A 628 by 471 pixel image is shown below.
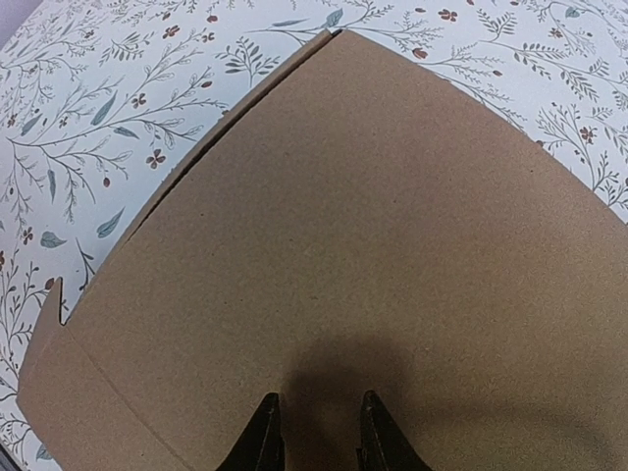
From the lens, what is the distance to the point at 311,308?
0.338ft

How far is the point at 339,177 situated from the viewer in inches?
4.52

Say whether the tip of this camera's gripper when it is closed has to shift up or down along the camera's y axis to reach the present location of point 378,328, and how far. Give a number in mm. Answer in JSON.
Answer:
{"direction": "up", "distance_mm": 23}

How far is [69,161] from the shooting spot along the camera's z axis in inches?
8.31

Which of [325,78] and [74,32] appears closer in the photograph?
[325,78]

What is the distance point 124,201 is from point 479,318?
8.21 inches

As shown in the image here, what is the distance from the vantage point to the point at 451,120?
11.8 centimetres

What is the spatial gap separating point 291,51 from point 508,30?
18.0cm

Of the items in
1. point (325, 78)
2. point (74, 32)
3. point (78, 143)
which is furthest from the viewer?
point (74, 32)

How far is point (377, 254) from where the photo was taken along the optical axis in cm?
10.6

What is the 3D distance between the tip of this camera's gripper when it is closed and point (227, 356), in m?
0.03

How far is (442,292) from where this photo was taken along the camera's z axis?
0.10m

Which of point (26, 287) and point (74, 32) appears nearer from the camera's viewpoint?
point (26, 287)

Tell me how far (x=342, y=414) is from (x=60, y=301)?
19.9cm

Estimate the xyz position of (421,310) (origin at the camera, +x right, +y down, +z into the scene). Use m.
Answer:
(0.033, 0.024, 0.100)

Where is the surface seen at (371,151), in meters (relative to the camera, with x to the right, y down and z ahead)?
(0.020, -0.029, 0.117)

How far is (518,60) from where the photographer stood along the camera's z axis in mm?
199

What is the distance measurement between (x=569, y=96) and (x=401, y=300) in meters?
0.22

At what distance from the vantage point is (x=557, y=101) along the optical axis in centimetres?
18.7

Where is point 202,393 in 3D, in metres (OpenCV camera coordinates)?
(-0.037, 0.053, 0.097)

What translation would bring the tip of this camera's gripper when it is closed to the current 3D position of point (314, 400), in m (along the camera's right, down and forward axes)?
(-0.002, -0.001, 0.001)

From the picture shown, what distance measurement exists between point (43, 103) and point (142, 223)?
0.889 ft

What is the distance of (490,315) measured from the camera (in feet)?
0.32

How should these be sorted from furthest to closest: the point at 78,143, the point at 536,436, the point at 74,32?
the point at 74,32 → the point at 78,143 → the point at 536,436

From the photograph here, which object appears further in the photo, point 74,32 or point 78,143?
point 74,32

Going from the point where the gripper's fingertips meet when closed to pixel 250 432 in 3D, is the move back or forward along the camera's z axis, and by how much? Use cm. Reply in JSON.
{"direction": "back", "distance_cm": 2.4}

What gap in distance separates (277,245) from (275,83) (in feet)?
0.23
